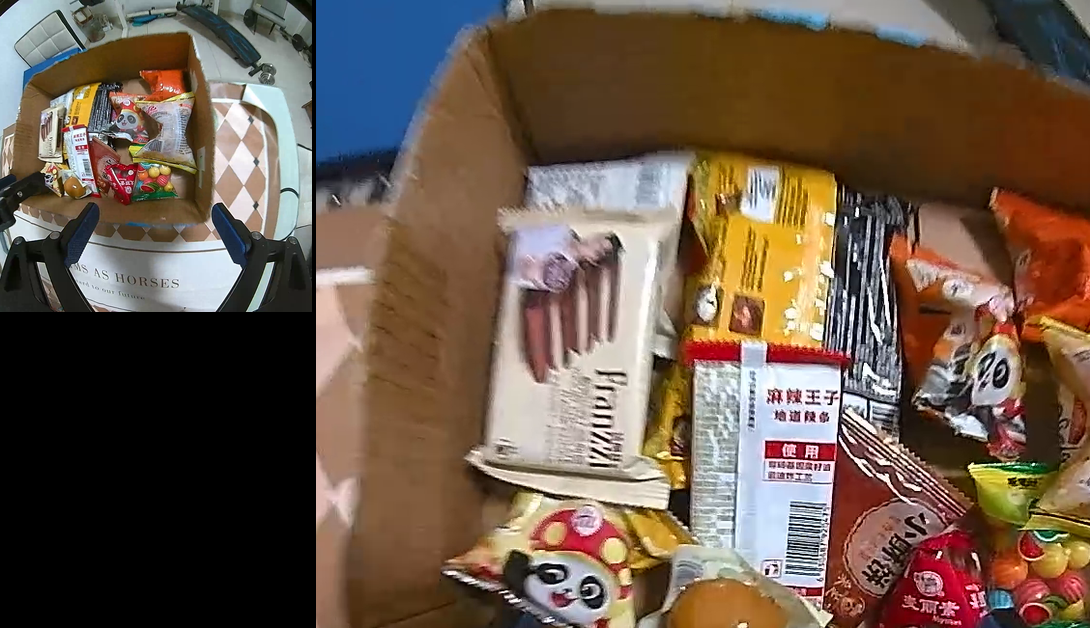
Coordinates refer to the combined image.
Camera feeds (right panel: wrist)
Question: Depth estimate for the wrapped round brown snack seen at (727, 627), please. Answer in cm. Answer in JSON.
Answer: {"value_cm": 19.6}

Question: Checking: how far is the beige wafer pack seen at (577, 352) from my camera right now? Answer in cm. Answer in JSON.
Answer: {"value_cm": 22.2}

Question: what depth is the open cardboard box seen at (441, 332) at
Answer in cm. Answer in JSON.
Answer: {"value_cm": 21.2}

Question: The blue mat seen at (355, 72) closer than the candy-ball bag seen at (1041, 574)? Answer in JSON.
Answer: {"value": false}

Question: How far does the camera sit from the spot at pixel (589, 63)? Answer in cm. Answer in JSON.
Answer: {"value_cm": 23.4}

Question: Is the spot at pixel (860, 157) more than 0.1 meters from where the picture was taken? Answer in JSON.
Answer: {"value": true}

